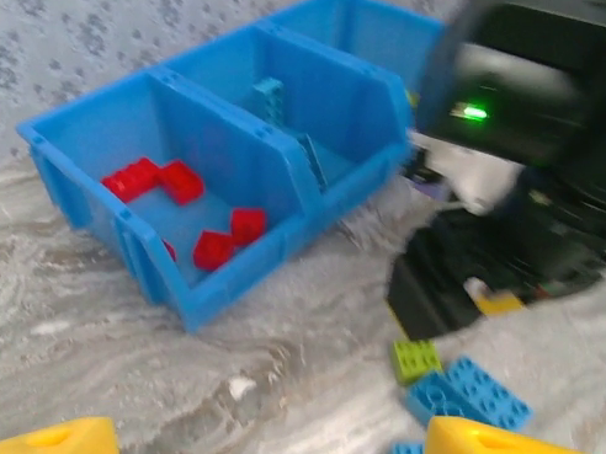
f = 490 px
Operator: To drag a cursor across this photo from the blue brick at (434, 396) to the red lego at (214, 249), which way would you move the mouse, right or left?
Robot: Left.
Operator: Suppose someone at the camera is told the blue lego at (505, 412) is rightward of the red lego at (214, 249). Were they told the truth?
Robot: Yes.
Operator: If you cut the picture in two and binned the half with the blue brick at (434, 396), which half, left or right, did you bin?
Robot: Right.
